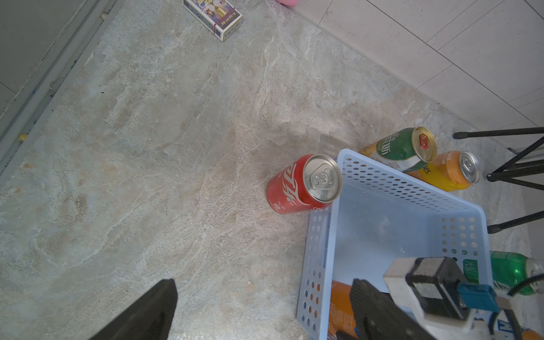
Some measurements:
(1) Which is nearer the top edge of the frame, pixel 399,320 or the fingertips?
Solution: The fingertips.
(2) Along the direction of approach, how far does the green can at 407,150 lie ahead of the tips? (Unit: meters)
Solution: 0.214 meters.
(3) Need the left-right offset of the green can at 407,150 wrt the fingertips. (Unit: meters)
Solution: 0.218 meters to the right.
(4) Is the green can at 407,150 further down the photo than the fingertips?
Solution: No.
